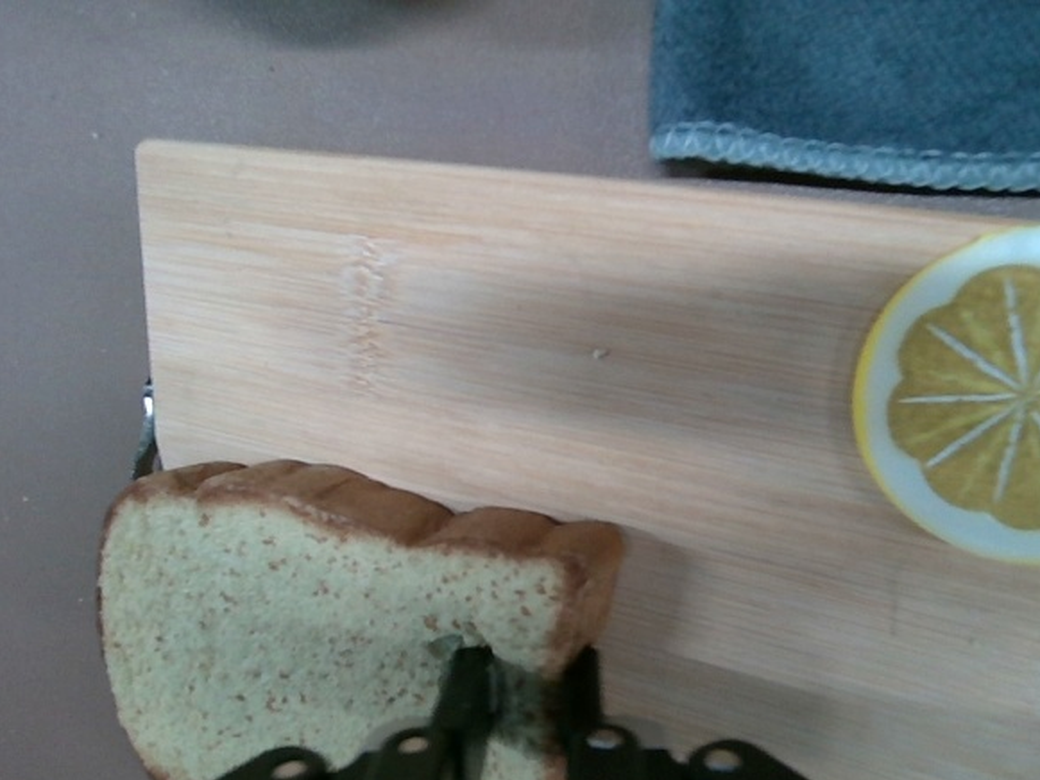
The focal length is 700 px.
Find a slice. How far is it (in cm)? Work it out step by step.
Pixel: (996, 401)
Opposite edges: (997, 235), (997, 557)
Size in the image = 557 − 235 = 322 px
Actual size ≈ 5.8 cm
Depth = focal length × actual size / size in the image = 700 × 5.8 / 322 = 12.6 cm
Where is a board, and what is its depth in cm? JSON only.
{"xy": [575, 347], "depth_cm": 14.7}
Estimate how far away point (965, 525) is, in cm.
12.8
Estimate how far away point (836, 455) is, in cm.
13.5
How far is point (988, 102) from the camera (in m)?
0.119
